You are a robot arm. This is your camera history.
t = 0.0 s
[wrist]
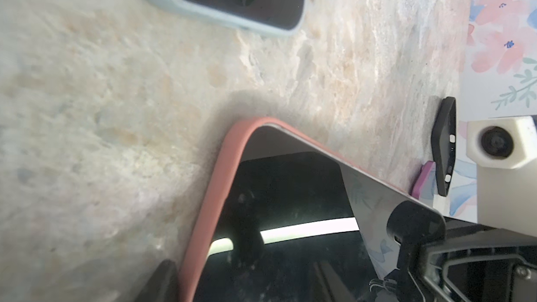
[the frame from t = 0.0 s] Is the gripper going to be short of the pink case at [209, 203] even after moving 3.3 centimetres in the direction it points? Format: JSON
{"estimate": false}
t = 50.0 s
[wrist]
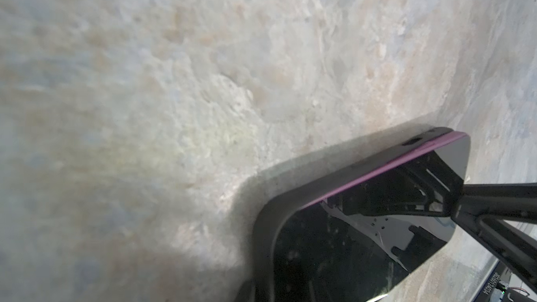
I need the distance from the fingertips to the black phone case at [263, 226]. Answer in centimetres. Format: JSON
{"estimate_cm": 2.6}
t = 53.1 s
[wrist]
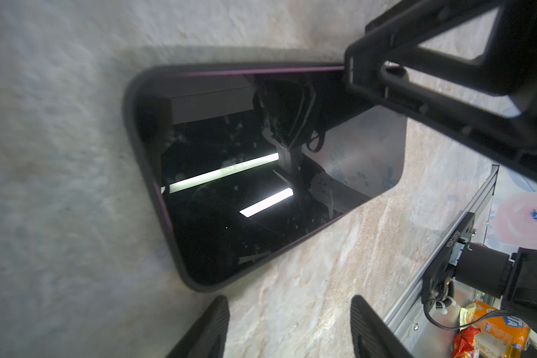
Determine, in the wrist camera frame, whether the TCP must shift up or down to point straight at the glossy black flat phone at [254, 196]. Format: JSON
{"estimate": "up"}
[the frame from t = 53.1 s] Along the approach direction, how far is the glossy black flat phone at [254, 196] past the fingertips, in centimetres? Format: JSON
{"estimate_cm": 1.9}
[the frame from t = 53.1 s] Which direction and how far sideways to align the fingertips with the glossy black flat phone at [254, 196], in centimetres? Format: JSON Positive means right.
{"right_cm": -1.4}
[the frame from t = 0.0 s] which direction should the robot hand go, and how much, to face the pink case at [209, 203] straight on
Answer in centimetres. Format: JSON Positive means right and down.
{"right_cm": -1.1, "down_cm": -1.6}
